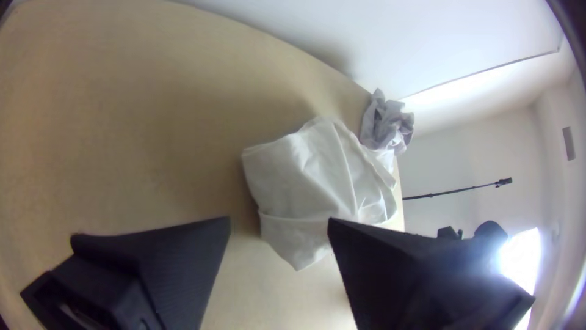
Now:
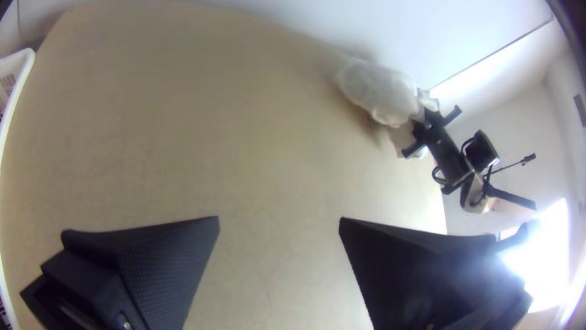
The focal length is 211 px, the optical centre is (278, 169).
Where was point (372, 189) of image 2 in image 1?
hidden
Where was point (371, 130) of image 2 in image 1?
hidden
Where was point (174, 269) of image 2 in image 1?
on the gripper
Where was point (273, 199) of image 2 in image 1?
hidden
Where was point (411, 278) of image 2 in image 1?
on the gripper
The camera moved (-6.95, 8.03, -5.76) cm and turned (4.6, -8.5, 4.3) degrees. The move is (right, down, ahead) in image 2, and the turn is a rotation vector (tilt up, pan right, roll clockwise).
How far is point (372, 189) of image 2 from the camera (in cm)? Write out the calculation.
In image 1: hidden, so can't triangulate
Depth by eye ≈ 41.1 cm
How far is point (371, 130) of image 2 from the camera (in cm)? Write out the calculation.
In image 1: hidden, so can't triangulate
Depth by eye ≈ 47.6 cm
